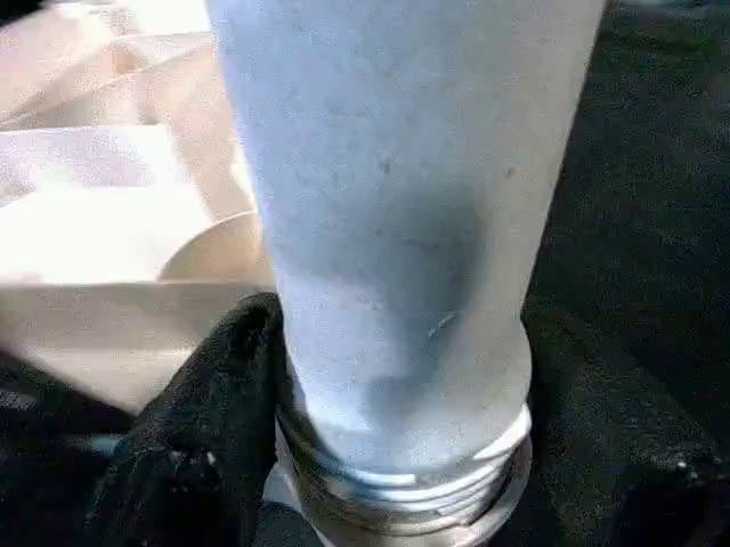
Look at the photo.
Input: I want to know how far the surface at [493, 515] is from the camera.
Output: 8.9 cm
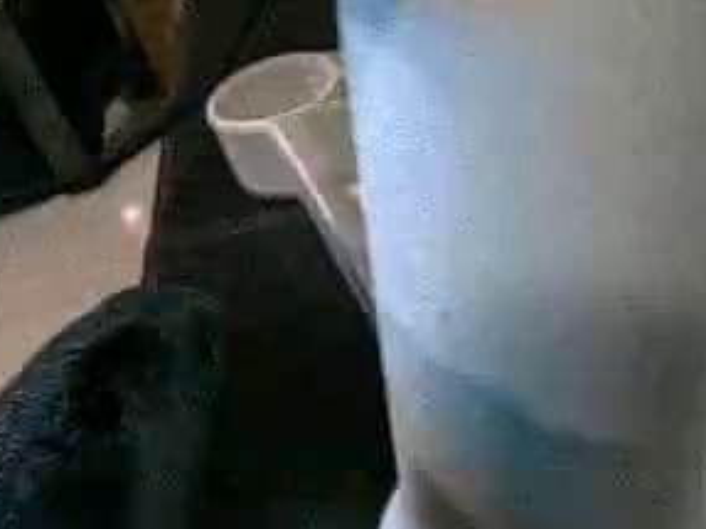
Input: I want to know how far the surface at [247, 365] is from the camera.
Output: 30.3 cm
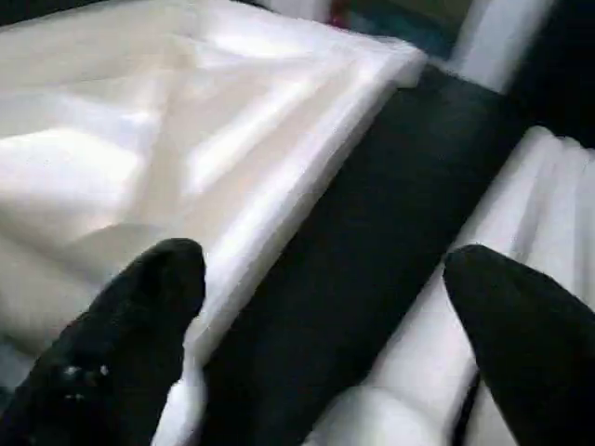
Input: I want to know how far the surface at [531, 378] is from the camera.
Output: 6.6 cm
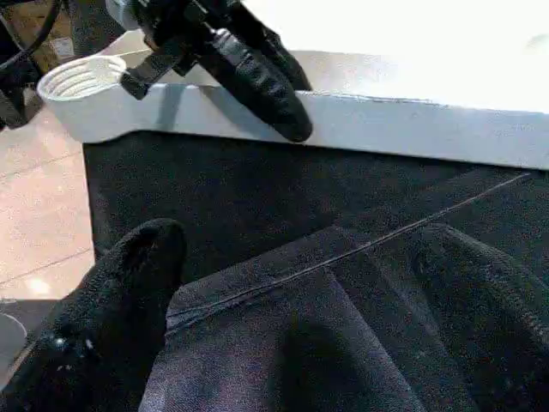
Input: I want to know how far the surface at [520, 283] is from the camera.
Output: 6.6 cm
